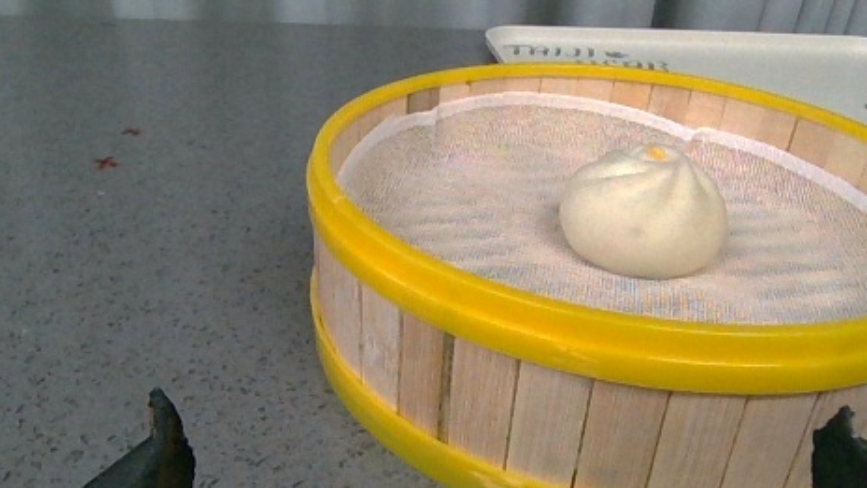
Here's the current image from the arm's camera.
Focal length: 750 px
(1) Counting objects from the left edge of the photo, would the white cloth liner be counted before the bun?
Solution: yes
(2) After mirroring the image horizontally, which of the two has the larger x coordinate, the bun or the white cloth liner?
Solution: the white cloth liner
